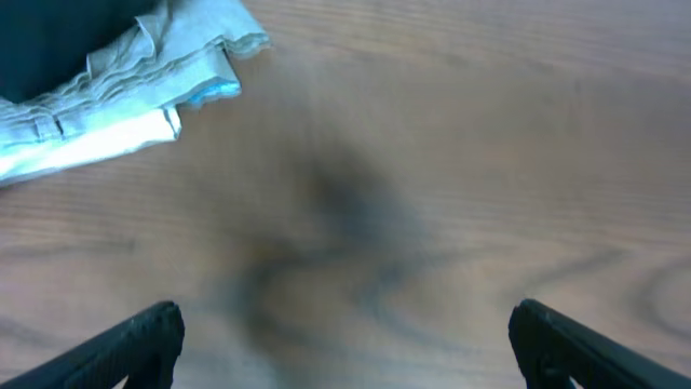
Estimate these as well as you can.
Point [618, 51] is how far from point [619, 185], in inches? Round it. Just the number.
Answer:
6
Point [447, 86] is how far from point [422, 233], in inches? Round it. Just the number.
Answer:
6
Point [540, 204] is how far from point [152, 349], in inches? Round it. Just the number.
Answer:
11
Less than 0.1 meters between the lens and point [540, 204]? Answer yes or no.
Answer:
no
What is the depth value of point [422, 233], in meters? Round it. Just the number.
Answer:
0.26
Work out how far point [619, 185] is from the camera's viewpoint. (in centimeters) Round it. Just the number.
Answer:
30
